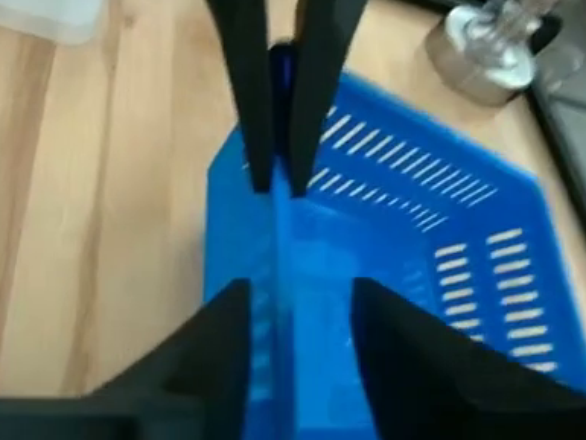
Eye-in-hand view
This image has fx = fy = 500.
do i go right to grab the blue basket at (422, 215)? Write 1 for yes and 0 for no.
1
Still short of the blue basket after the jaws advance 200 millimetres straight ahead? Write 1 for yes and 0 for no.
0
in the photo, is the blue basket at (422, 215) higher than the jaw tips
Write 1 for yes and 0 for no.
1
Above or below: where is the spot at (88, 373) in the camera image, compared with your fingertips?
below
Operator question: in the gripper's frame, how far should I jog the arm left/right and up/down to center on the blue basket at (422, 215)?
right: 75 millimetres, then down: 33 millimetres
